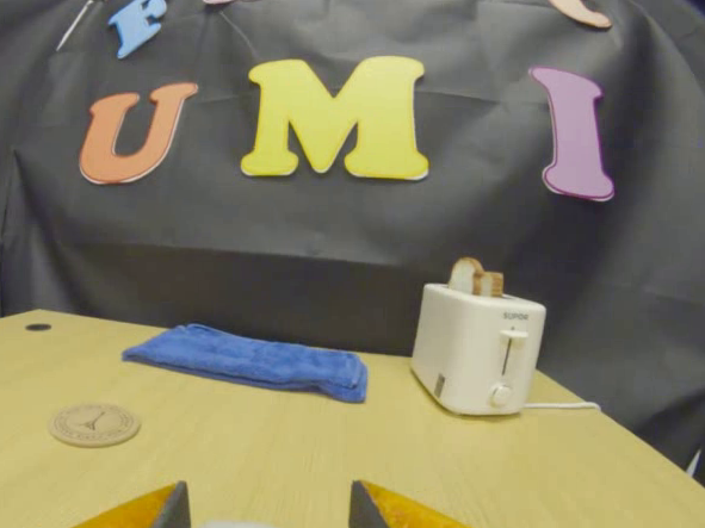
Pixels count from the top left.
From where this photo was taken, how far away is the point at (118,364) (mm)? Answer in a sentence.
The estimated depth of the point at (118,364) from the camera is 447 mm.
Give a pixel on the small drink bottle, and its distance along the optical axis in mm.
I can't find the small drink bottle in this picture.
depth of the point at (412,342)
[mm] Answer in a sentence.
The distance between the lens and the point at (412,342) is 670 mm.
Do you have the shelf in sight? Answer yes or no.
no
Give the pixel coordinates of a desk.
(271,452)
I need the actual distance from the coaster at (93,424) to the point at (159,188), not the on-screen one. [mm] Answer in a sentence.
The actual distance between the coaster at (93,424) and the point at (159,188) is close to 606 mm.
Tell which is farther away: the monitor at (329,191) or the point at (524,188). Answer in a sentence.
I can't answer that: there isn't a monitor in the photo.
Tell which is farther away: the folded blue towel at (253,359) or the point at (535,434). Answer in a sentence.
Measured from the camera, the farther of the folded blue towel at (253,359) and the point at (535,434) is the folded blue towel at (253,359).
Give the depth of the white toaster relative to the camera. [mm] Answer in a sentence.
The distance between the lens and the white toaster is 431 mm.
